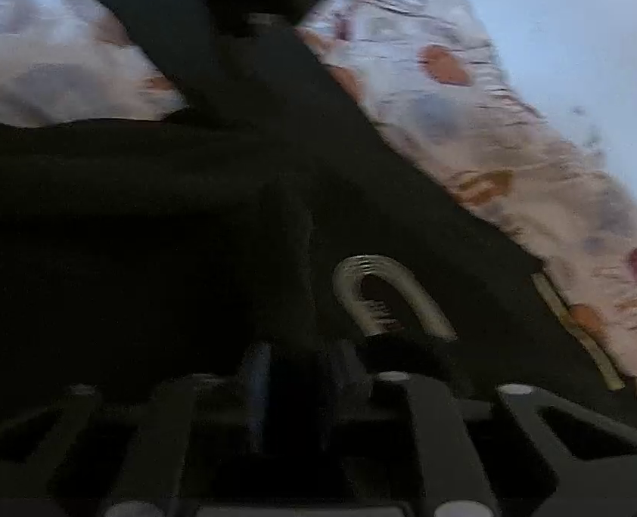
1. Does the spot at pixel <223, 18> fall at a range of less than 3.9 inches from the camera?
No
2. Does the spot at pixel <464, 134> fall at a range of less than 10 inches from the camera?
No
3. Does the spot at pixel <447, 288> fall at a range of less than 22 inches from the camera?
Yes
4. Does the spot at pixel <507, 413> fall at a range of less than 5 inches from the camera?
Yes
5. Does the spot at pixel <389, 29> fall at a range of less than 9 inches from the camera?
No
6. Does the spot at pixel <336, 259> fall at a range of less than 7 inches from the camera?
No
